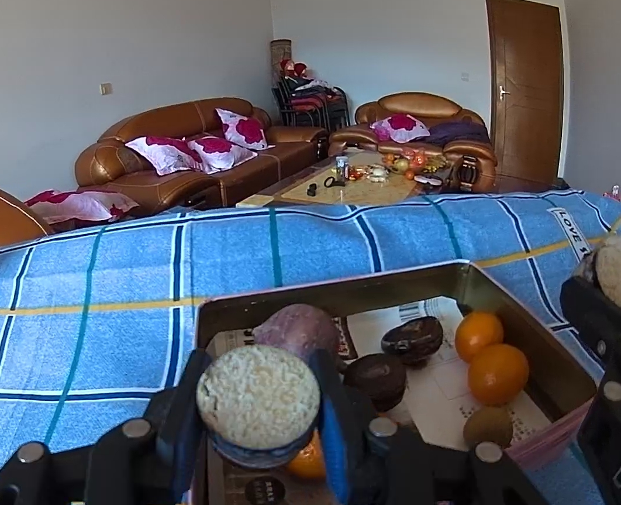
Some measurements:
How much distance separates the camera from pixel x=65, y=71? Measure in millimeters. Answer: 1790mm
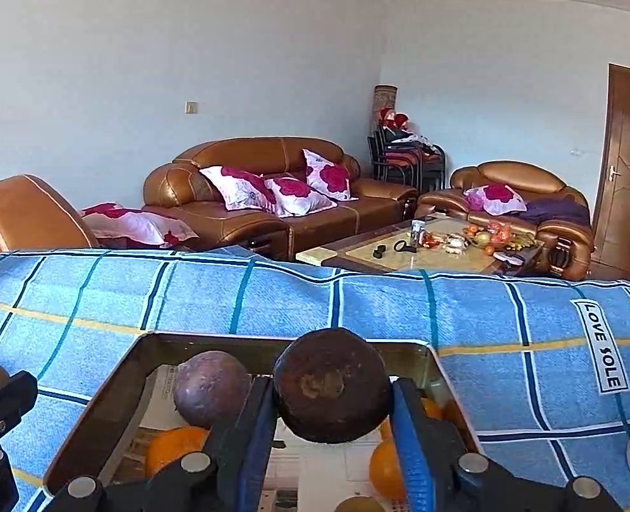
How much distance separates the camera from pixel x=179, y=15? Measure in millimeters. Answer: 2259mm
